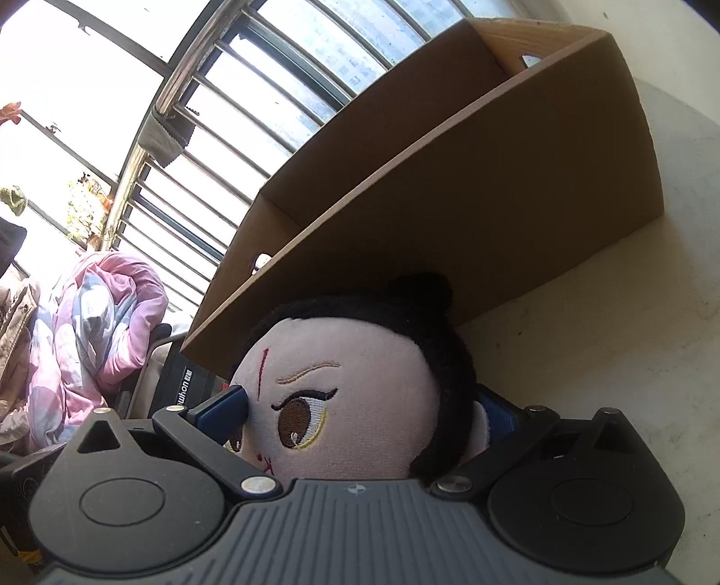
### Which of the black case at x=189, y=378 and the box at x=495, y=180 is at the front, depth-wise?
the box

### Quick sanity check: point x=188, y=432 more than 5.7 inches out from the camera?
no

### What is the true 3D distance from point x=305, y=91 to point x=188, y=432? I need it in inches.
35.2 inches

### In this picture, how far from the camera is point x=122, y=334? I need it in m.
0.490 meters

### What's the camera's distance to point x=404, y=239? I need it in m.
0.152 meters

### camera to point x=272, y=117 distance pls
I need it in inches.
30.9 inches

